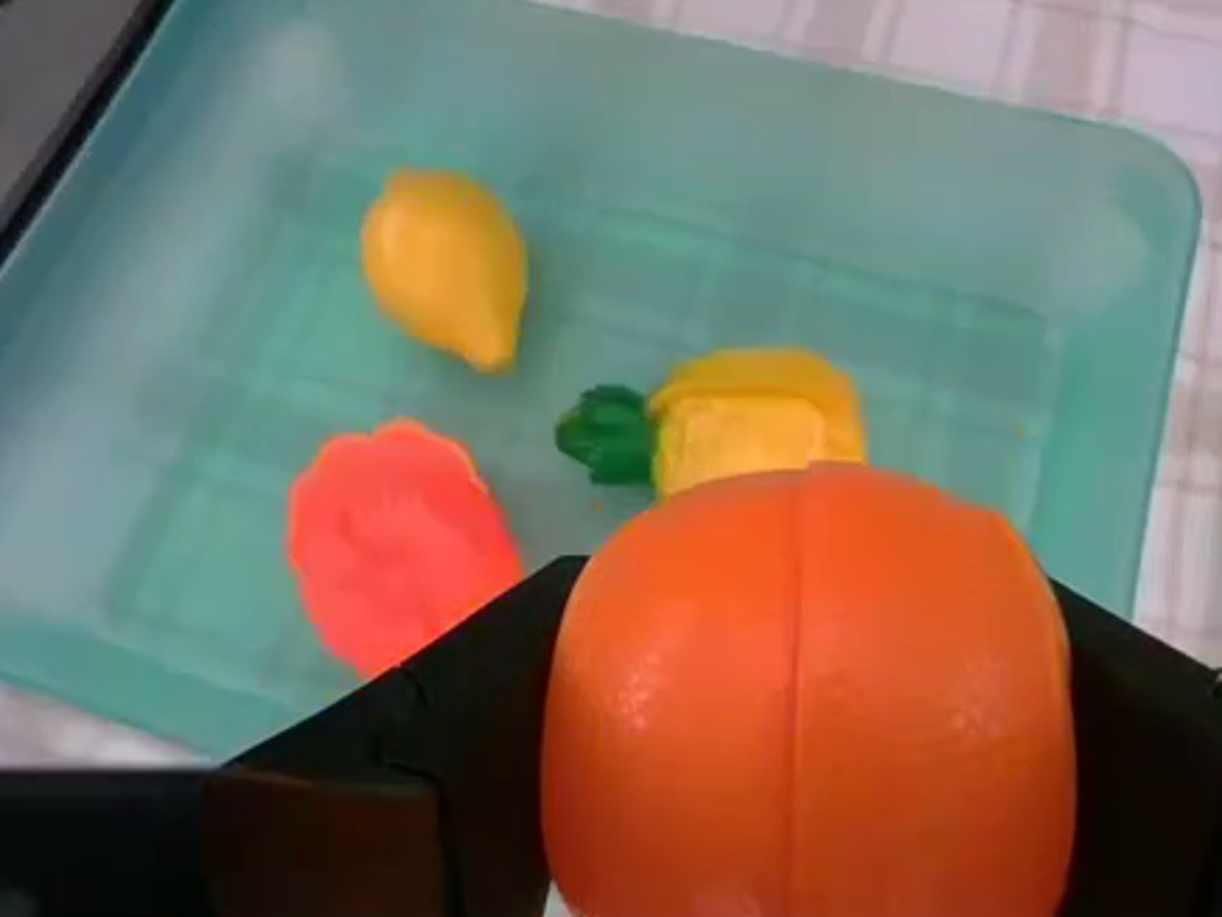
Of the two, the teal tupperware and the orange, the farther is the teal tupperware.
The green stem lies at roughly 22.6 centimetres from the camera.
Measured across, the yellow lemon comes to 4.6 centimetres.
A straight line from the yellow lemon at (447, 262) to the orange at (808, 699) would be 18.9 centimetres long.
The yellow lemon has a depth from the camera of 23.2 centimetres.
